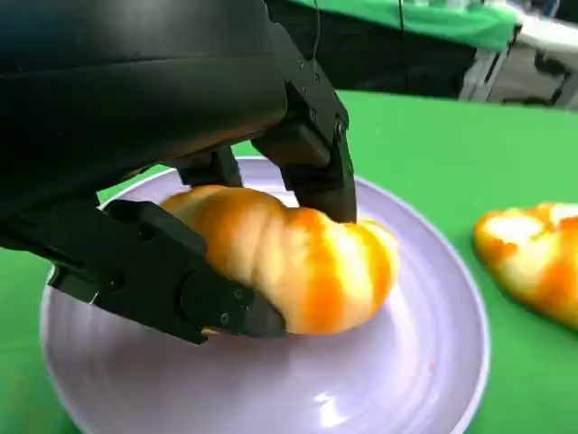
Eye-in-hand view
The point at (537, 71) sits 310.4 centimetres from the camera.
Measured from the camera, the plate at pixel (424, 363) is 16.4 centimetres away.
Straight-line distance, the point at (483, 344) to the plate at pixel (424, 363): 2.7 centimetres.
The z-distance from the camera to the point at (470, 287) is 18.4 centimetres.
